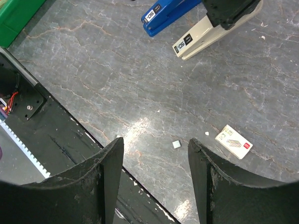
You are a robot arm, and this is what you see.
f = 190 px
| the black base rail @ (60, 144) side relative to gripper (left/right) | left |
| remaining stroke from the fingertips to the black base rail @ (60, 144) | 136 mm |
